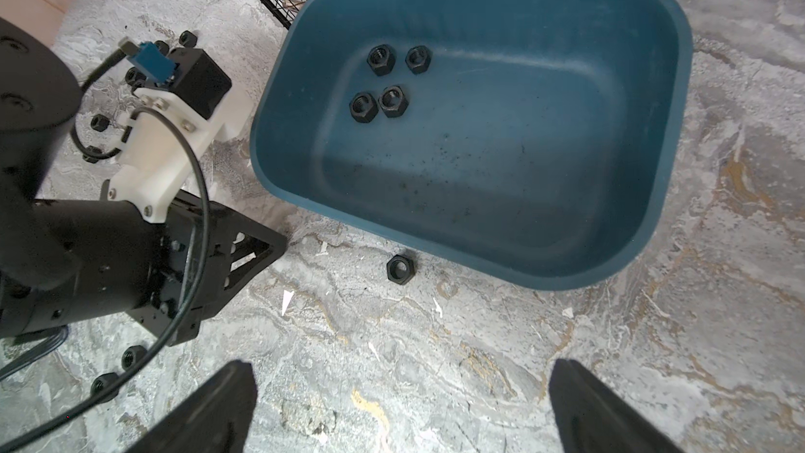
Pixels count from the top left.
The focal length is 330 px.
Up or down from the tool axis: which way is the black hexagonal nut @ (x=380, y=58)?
up

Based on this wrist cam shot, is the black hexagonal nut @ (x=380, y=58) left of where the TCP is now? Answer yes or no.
Yes

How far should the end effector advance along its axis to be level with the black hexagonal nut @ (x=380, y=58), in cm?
24.3

